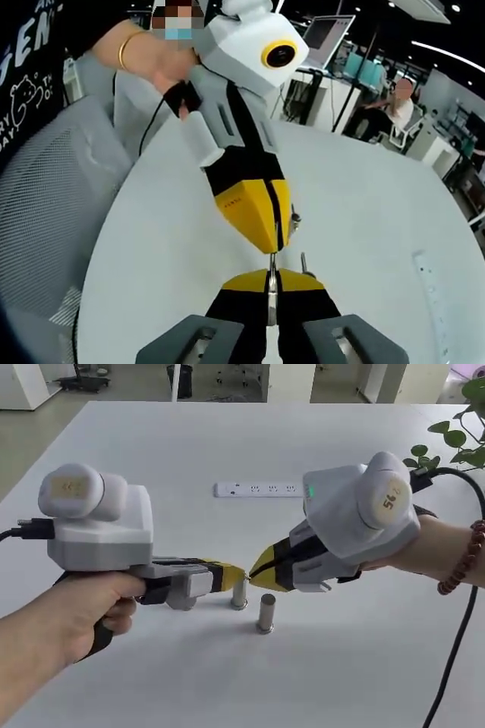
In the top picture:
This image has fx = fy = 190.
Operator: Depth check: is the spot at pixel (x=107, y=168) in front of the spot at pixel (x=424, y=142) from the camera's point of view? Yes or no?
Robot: Yes
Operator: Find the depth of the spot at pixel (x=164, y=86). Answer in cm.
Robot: 14 cm
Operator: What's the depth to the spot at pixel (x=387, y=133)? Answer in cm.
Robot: 181 cm
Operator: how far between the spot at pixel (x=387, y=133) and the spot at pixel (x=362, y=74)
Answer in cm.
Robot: 97 cm
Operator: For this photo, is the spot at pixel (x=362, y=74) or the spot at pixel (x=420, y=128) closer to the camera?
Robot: The spot at pixel (x=362, y=74)
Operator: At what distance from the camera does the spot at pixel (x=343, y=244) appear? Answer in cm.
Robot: 27 cm
